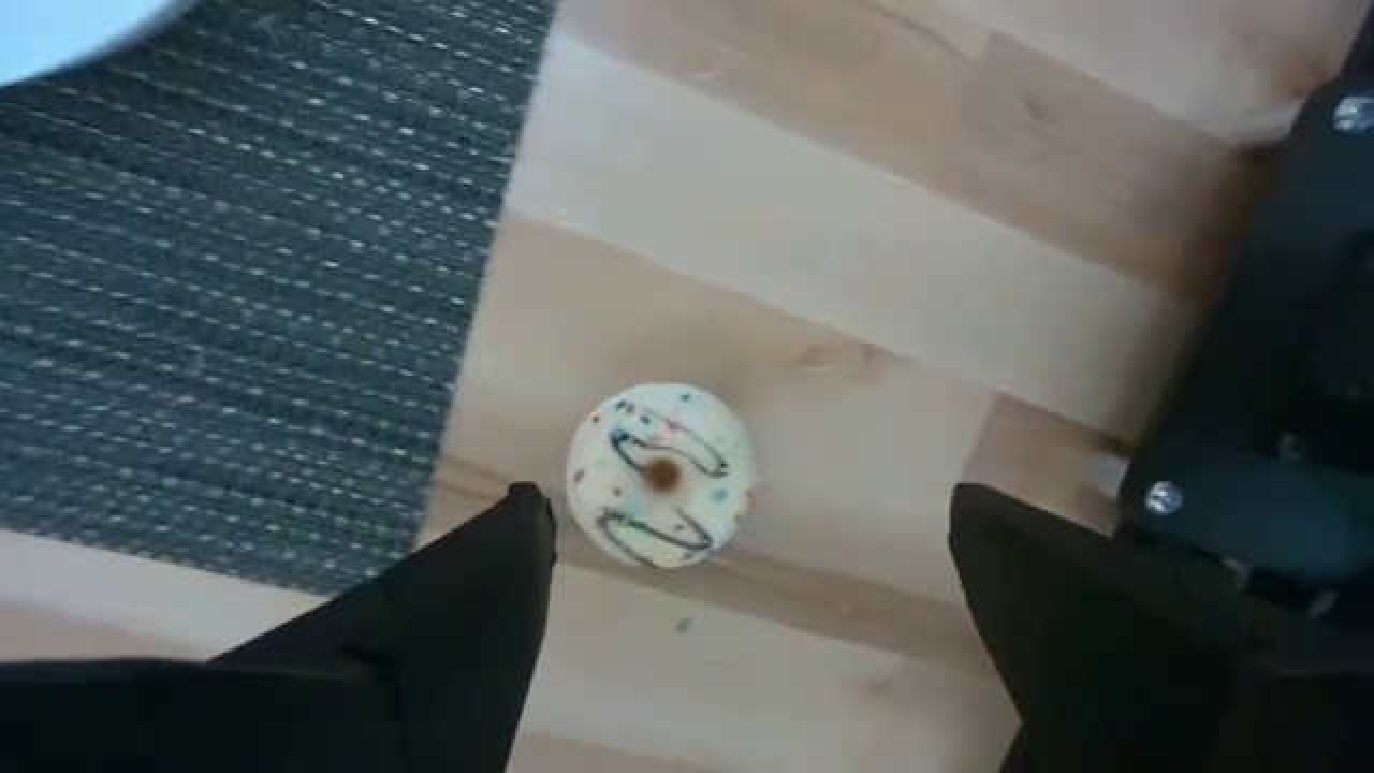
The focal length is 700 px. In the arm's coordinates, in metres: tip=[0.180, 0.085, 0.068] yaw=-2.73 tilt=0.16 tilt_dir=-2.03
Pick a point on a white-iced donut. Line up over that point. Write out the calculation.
White-iced donut: pixel (660, 458)
Spot straight below the gripper: (696, 396)
Offset right in the picture ≈ -0.010 m
Offset up in the picture ≈ -0.015 m
Picture right, in the arm's axes = (cos(yaw), sin(yaw)) = (cos(-2.73), sin(-2.73)) = (-0.916, -0.400)
Picture up, in the arm's axes = (-sin(yaw), cos(yaw)) = (0.400, -0.916)
Move = offset right · picture right + offset up · picture up = -0.010 · (-0.916, -0.400) + (-0.015) · (0.400, -0.916) = (0.003, 0.018) m
Goal = tip + move = (0.180, 0.085) + (0.003, 0.018) = (0.183, 0.103) m
Length of the move = √(0.003² + 0.018²) = 0.018 m
Lined up already (within 0.02 m)? 0.018 < 0.02, so yes
